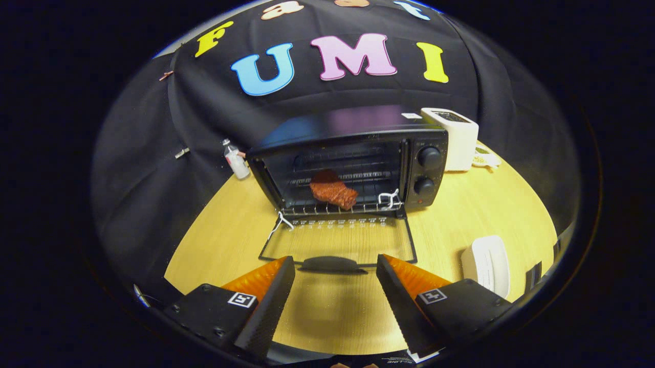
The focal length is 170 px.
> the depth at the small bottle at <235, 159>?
52.1 centimetres
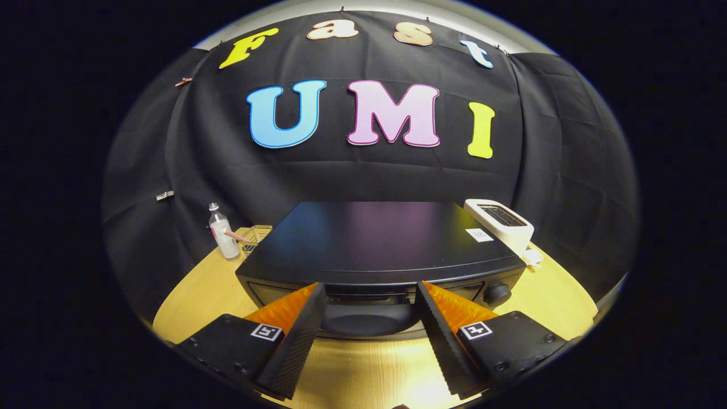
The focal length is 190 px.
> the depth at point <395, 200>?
72.4 centimetres
